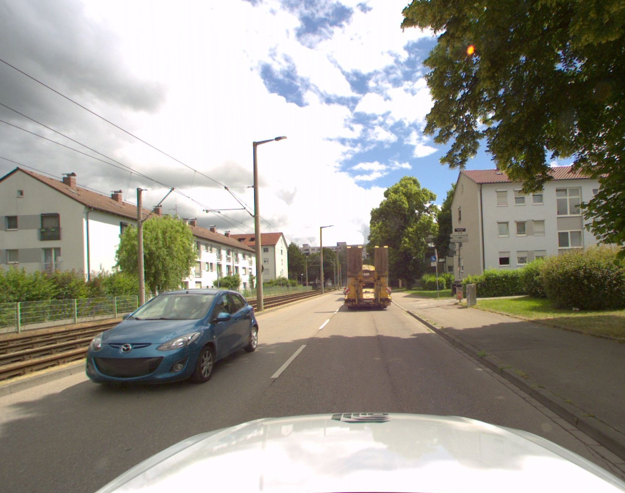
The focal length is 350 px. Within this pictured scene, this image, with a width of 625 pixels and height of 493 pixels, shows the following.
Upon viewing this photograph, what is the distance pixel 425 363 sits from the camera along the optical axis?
611 centimetres

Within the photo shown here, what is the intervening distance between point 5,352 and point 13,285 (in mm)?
8198

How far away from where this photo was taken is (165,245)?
31.9m

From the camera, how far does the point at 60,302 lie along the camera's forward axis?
61.7 ft

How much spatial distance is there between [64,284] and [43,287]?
1876 millimetres

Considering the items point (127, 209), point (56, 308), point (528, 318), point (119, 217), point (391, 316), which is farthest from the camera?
point (127, 209)

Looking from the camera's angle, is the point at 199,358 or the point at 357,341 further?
the point at 357,341

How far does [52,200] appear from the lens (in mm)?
32370

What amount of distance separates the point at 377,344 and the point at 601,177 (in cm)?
637

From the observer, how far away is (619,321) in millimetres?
7764

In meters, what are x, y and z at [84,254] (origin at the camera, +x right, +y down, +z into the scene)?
(-18.49, 0.82, 31.61)

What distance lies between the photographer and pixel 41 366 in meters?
7.83

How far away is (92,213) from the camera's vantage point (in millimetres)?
32952

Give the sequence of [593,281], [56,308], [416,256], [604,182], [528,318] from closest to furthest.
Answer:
[604,182] < [528,318] < [593,281] < [56,308] < [416,256]

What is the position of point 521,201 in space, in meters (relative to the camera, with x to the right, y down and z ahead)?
(18.04, -3.78, 28.23)

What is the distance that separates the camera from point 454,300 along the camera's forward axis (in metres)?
22.0

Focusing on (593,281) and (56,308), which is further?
(56,308)

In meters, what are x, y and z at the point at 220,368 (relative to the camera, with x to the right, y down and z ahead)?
(-1.54, 2.11, 6.14)

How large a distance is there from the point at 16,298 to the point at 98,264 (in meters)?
17.4

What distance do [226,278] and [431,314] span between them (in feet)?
133

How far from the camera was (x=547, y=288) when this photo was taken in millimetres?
12368

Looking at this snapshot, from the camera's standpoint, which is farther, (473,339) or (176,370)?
(473,339)

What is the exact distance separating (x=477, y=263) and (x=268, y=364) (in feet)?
89.9
